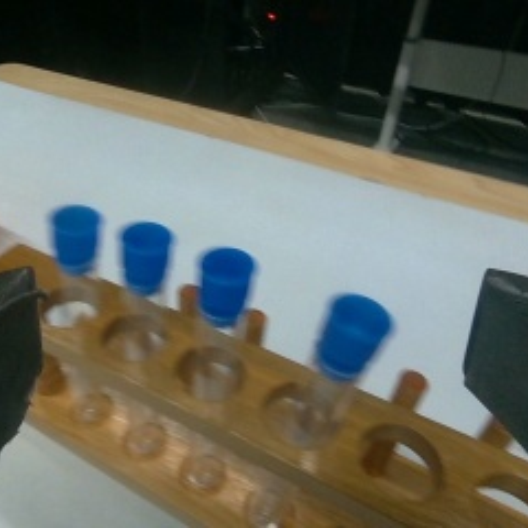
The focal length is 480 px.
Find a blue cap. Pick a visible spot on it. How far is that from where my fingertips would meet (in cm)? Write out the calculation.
Where the fingertips would meet: at (241, 300), depth ≈ 11.2 cm
Blue cap: at (357, 324), depth ≈ 11.5 cm
Ahead = object depth - fingertip depth = 11.5 - 11.2 = 0.3 cm
Right of the fingertips ≈ 2.8 cm
Down from the fingertips ≈ 0.6 cm
Straight-line distance = √(ahead² + right² + down²) = √(0.3² + 2.8² + 0.6²) = 2.9 cm
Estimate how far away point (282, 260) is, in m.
0.32
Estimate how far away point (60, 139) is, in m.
0.46
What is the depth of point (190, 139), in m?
0.46
